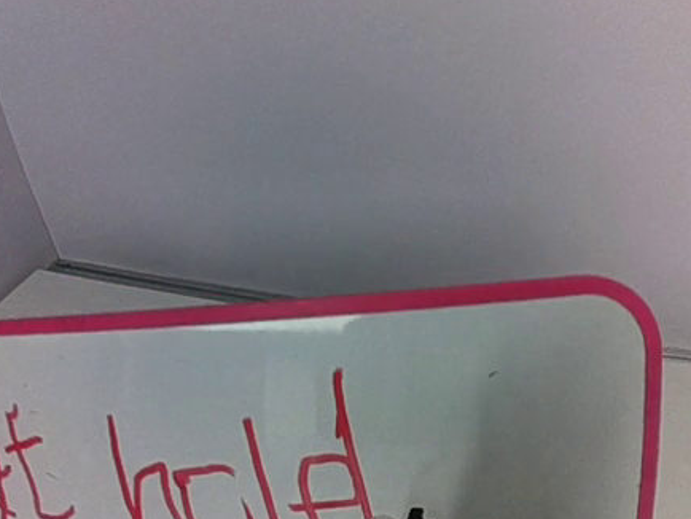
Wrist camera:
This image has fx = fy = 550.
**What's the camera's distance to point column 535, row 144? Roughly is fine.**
Looks like 0.44 metres.

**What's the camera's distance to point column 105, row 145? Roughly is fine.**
Looks like 0.64 metres.

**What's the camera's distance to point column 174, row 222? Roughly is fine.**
Looks like 0.66 metres.

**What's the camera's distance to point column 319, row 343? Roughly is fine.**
Looks like 0.16 metres.

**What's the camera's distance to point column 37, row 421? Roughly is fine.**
Looks like 0.17 metres.

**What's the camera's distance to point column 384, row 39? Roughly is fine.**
Looks like 0.44 metres.

